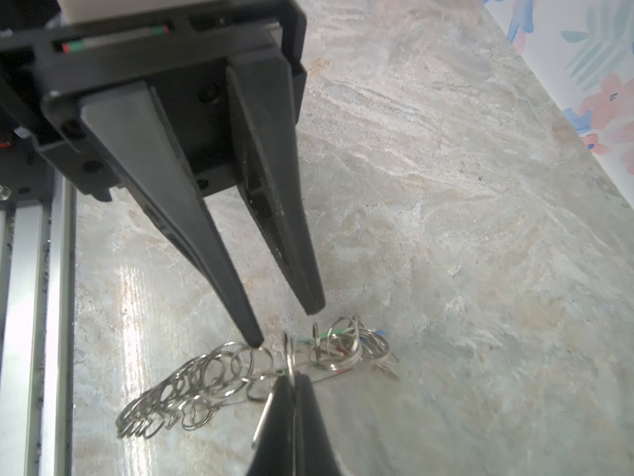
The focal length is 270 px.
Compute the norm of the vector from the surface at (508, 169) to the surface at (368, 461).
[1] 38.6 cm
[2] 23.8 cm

[1]

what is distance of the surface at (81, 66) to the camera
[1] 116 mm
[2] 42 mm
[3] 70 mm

[3]

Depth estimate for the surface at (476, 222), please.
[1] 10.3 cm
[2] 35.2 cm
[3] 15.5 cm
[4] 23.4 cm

[2]

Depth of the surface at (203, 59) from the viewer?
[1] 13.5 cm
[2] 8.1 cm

[2]

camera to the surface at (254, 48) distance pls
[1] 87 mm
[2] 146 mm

[1]

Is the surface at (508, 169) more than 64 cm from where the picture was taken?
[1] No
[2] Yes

[1]

